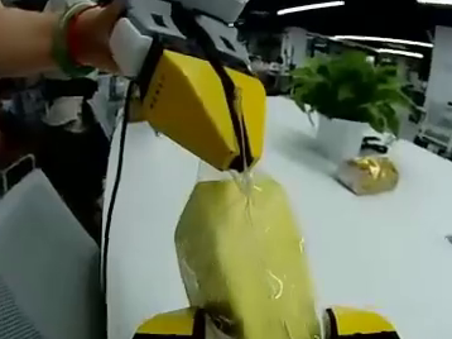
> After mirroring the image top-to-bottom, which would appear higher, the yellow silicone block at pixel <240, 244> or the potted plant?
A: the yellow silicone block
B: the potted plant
A
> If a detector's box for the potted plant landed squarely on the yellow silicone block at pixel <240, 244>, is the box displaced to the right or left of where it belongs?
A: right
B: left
B
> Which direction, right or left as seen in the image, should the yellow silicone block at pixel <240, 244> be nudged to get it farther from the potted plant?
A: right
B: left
B
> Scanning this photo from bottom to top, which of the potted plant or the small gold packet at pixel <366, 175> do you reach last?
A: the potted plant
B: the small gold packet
A
